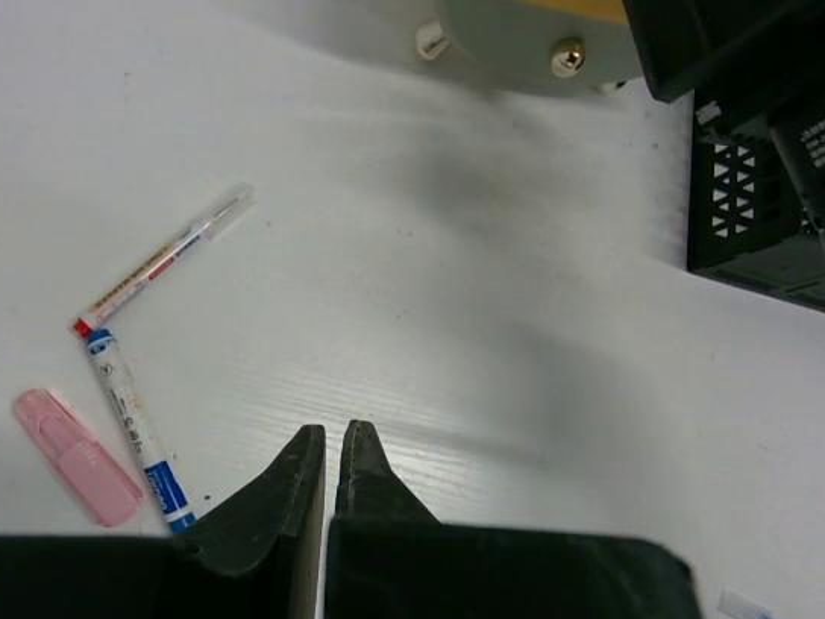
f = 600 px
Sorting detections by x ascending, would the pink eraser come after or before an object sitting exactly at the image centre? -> Before
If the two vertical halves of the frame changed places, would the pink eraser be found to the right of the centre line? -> Yes
